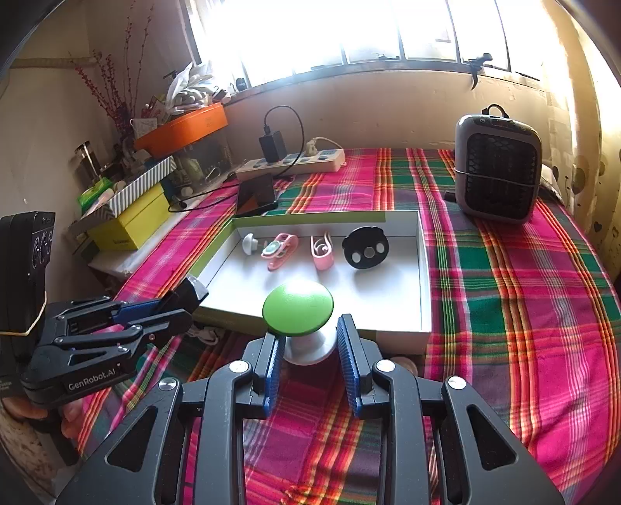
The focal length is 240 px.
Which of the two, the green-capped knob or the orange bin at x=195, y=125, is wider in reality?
The orange bin.
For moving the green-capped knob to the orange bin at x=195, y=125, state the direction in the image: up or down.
Up.
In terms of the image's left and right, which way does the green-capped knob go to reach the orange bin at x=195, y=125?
Left.
